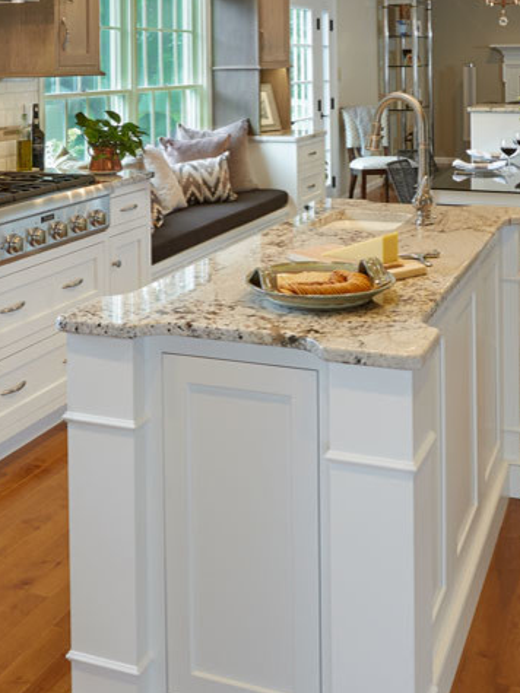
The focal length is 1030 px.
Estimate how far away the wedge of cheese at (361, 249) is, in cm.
235.5
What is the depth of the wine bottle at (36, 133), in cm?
469.1
